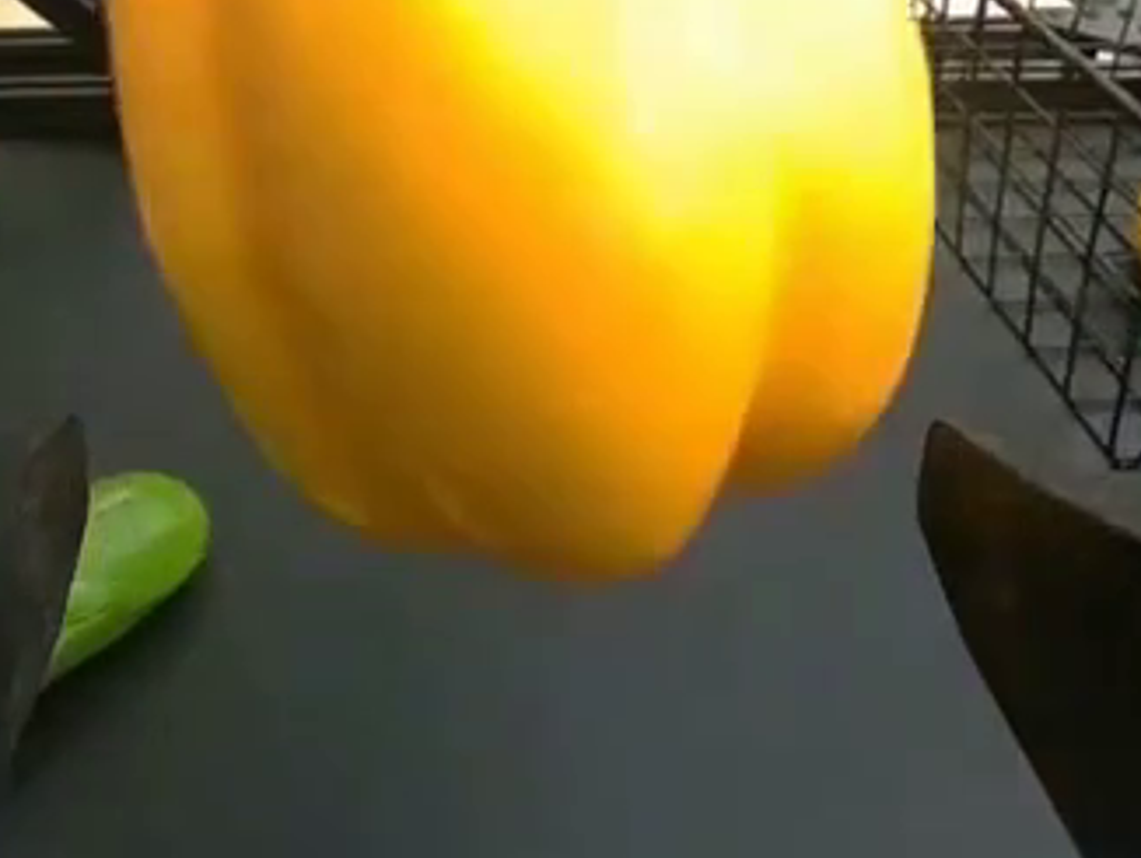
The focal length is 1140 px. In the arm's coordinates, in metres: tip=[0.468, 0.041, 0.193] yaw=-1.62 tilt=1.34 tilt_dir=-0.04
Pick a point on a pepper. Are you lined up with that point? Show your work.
Pepper: pixel (523, 82)
Going straight down, the gripper lands at: (521, 457)
Error right in the picture ≈ -0.002 m
Error up in the picture ≈ -0.007 m, ignoring height (the point only appears above the landing spot because of the viewpoint)
Picture right, in the arm's axes = (cos(yaw), sin(yaw)) = (cos(-1.62), sin(-1.62)) = (-0.049, -0.999)
Picture up, in the arm's axes = (-sin(yaw), cos(yaw)) = (0.999, -0.049)
Move = error right · picture right + error up · picture up = -0.002 · (-0.049, -0.999) + (-0.007) · (0.999, -0.049) = (-0.007, 0.002) m
Target = tip + move = (0.468, 0.041) + (-0.007, 0.002) = (0.461, 0.043) m
Distance to move = √((-0.007)² + 0.002²) = 0.007 m
Lined up (within 0.02 m)? 0.007 < 0.02, so yes
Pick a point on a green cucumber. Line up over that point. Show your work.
Green cucumber: pixel (141, 555)
Going straight down, the gripper lands at: (521, 457)
Error right in the picture ≈ -0.088 m
Error up in the picture ≈ 0.129 m, ignoring height (the point only appears below the landing spot because of the viewpoint)
Picture right, in the arm's axes = (cos(yaw), sin(yaw)) = (cos(-1.62), sin(-1.62)) = (-0.049, -0.999)
Picture up, in the arm's axes = (-sin(yaw), cos(yaw)) = (0.999, -0.049)
Move = error right · picture right + error up · picture up = -0.088 · (-0.049, -0.999) + 0.129 · (0.999, -0.049) = (0.133, 0.082) m
Target = tip + move = (0.468, 0.041) + (0.133, 0.082) = (0.601, 0.123) m
Distance to move = √(0.133² + 0.082²) = 0.156 m
Lined up before the move (within 0.02 m)? 0.156 ≥ 0.02, so no
